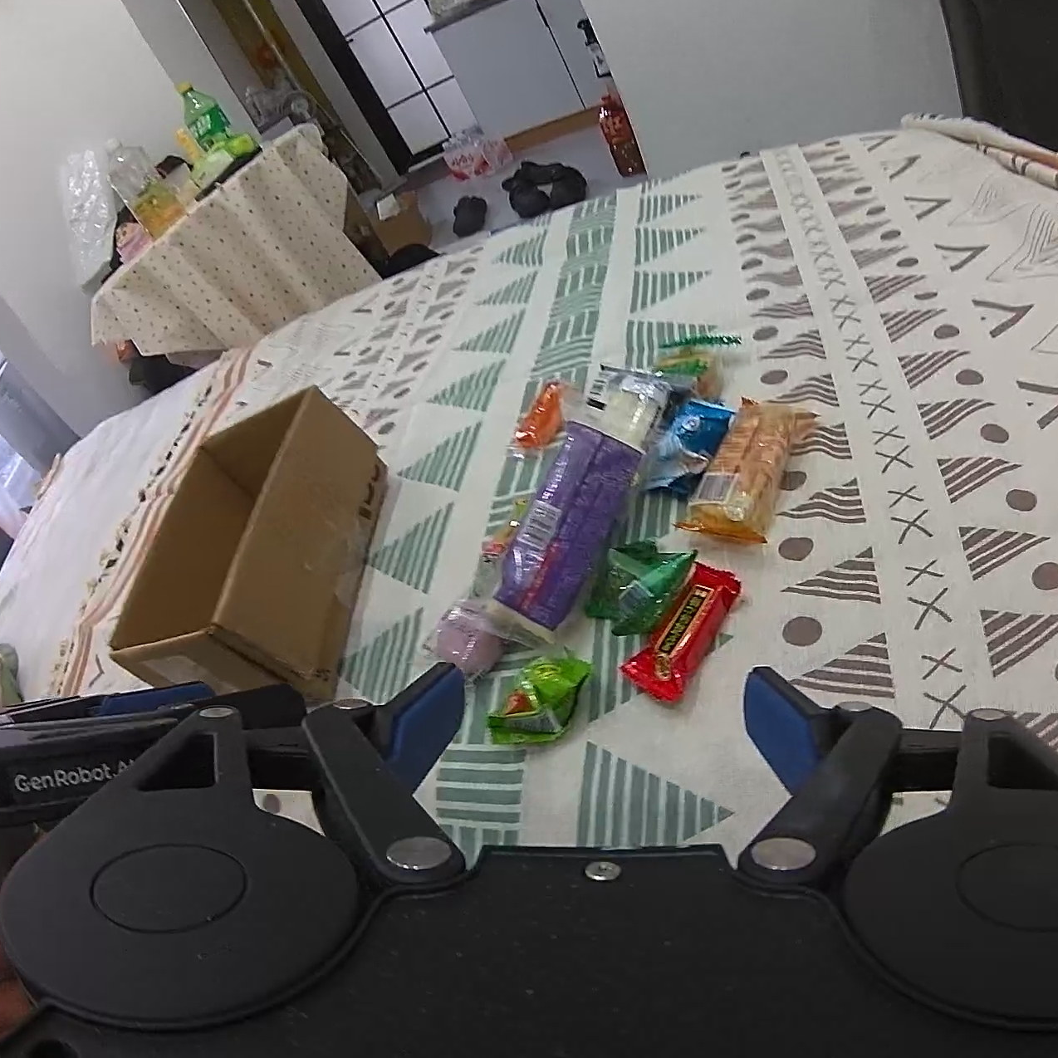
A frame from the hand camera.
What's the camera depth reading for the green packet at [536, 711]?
roughly 27.2 cm

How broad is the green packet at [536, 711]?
roughly 3.1 cm

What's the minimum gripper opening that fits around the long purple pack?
roughly 4.2 cm

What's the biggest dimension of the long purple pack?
roughly 10.7 cm

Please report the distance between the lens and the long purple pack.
roughly 29.9 cm

